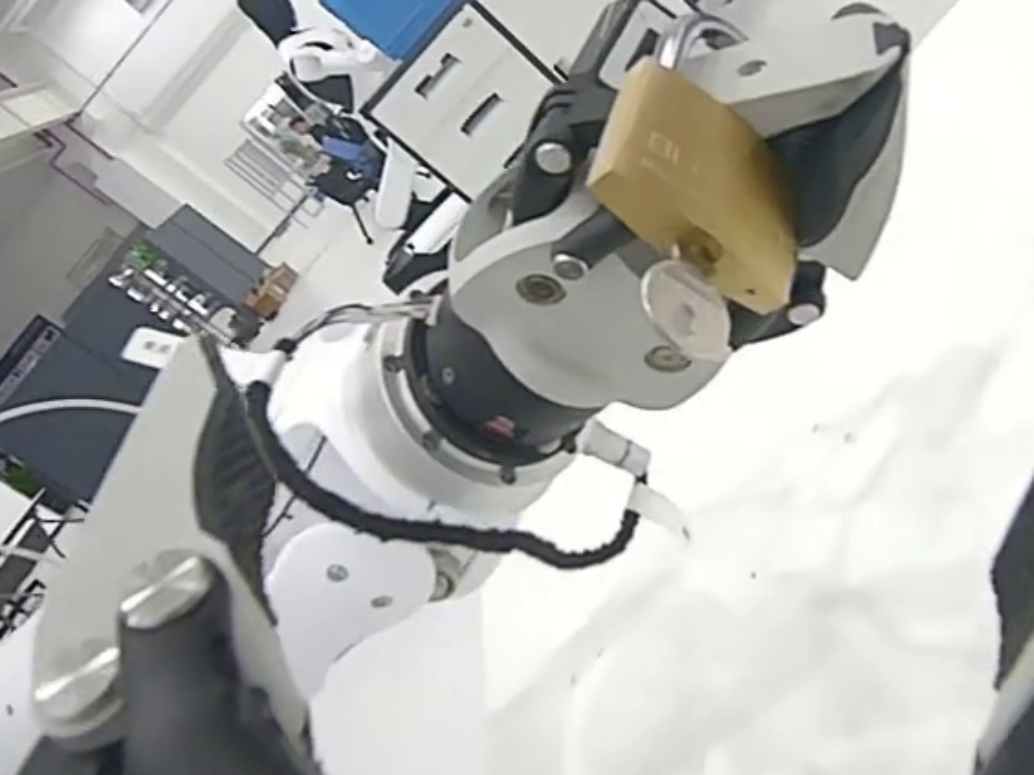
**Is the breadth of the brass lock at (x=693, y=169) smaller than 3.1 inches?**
Yes.

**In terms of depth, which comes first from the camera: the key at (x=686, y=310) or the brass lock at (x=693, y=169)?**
The brass lock.

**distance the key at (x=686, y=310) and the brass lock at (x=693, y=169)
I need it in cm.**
4.4 centimetres.

